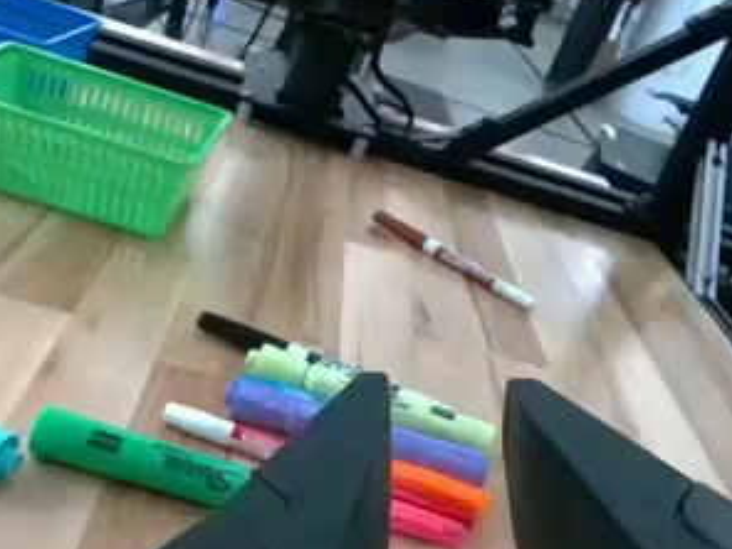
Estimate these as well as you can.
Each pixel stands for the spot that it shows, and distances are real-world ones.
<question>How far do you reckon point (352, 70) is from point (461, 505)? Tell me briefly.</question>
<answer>Just about 48.8 centimetres.</answer>
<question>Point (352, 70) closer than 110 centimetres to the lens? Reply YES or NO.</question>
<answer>YES.</answer>
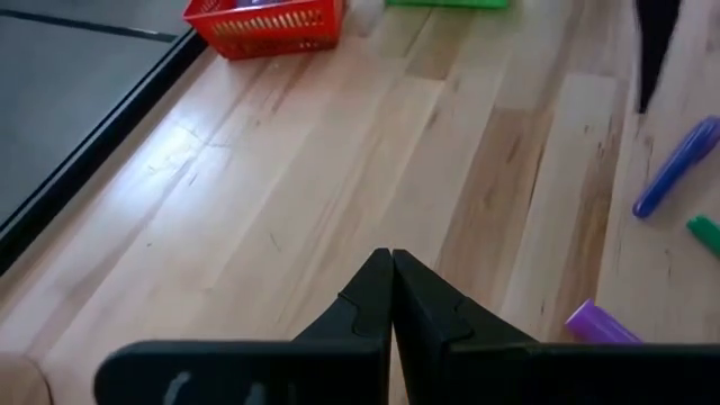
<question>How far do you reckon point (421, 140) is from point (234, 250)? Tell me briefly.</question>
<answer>Just about 16.0 centimetres.</answer>
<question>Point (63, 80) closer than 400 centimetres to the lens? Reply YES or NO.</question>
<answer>YES.</answer>
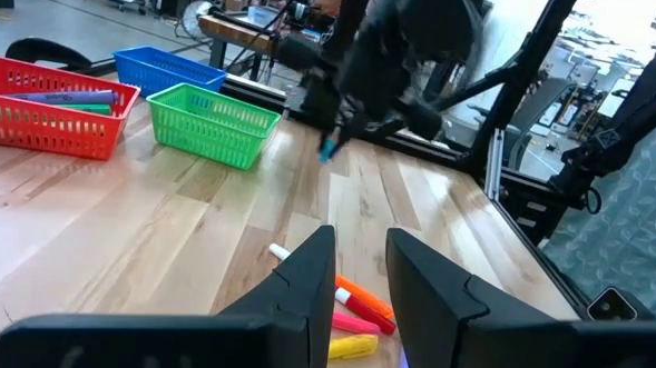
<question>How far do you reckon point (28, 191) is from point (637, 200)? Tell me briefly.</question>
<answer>Just about 150.0 centimetres.</answer>
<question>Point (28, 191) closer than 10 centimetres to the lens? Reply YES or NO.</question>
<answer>NO.</answer>
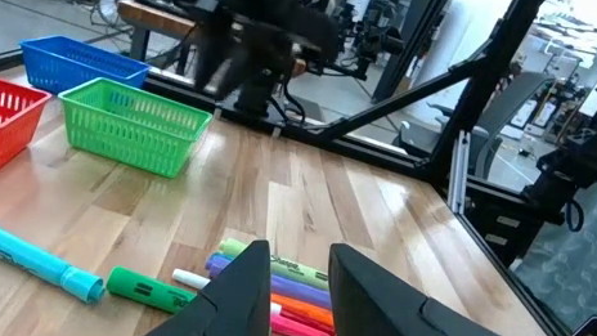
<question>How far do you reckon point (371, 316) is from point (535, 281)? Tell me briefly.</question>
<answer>Just about 311.9 centimetres.</answer>
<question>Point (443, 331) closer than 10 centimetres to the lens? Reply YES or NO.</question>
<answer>YES.</answer>
